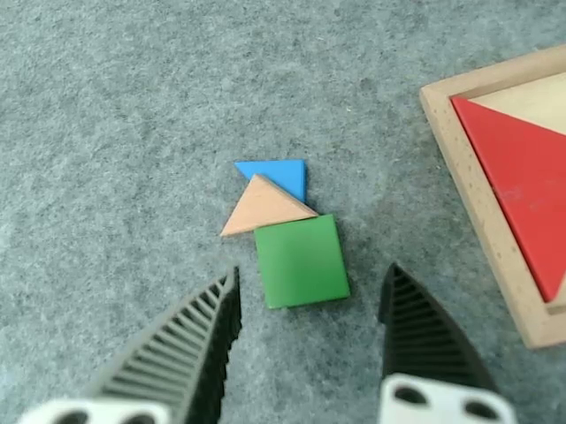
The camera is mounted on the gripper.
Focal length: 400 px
The distance between the lens and the surface at column 340, row 50 is 0.190 m.
The surface at column 16, row 106 and the surface at column 348, row 332 sit about 0.216 m from each other.
Looking through the camera, the surface at column 128, row 134 is about 0.202 m away.
Relative to the surface at column 303, row 169, the surface at column 16, row 106 is further back by 0.055 m.
Between the surface at column 348, row 332 and the surface at column 125, row 112, the nearer to the camera turns out to be the surface at column 348, row 332.
The estimated distance from the surface at column 128, row 134 to the surface at column 340, row 50 is 0.112 m.
